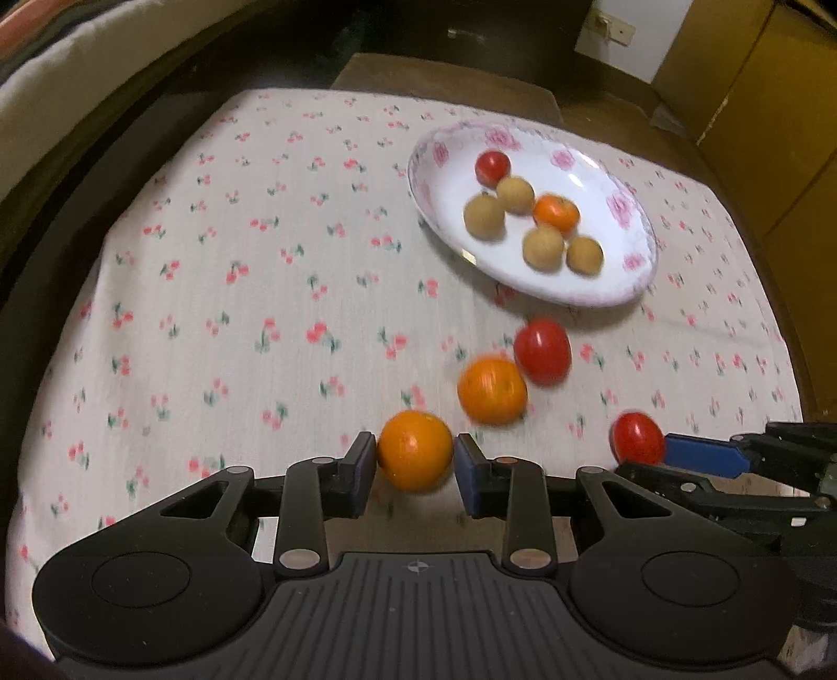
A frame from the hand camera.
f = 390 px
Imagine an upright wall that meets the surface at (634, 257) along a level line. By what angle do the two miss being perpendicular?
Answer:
~52 degrees
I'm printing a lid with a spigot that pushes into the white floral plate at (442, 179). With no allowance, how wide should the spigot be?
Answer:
~0.18 m
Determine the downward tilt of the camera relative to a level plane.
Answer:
~60 degrees
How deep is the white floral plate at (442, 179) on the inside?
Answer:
~0.03 m
